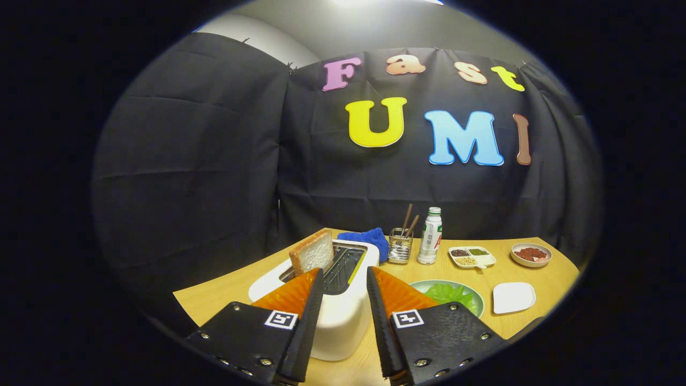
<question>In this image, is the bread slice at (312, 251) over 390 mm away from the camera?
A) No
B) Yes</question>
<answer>A)</answer>
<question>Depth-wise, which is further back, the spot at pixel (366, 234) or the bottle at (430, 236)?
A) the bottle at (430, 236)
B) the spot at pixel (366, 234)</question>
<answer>B)</answer>
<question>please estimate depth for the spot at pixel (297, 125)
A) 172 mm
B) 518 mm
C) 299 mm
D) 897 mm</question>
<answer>D)</answer>
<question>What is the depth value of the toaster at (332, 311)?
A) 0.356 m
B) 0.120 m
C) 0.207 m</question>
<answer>B)</answer>
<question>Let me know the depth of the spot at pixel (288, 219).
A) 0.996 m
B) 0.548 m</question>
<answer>A)</answer>
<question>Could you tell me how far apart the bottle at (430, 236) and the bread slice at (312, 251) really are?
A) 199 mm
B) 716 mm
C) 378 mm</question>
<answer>C)</answer>
